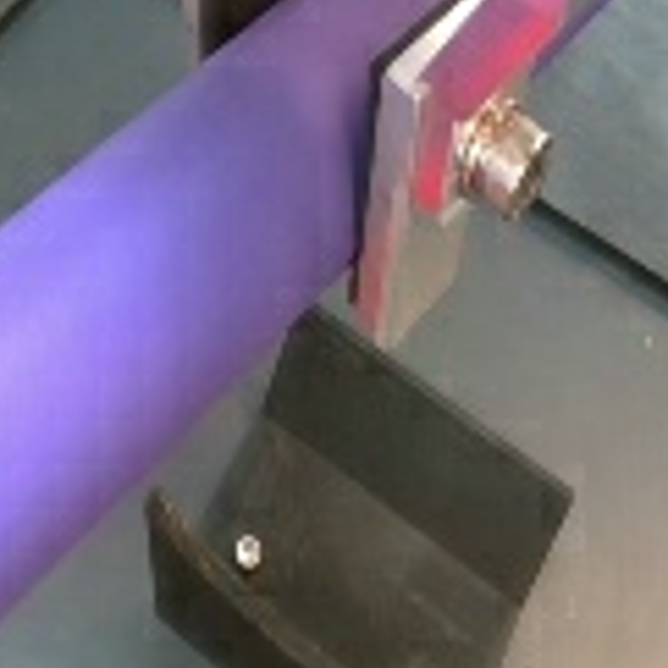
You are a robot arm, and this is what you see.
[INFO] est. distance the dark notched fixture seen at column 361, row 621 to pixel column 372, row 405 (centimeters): 6
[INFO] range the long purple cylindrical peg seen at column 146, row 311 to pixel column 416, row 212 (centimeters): 4
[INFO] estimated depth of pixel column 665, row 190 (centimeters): 41
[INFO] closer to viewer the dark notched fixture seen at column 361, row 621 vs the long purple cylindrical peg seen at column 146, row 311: long purple cylindrical peg
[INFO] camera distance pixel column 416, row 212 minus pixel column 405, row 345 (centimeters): -25
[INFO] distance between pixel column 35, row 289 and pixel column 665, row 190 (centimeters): 35
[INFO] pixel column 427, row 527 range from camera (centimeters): 35
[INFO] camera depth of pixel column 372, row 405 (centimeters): 35
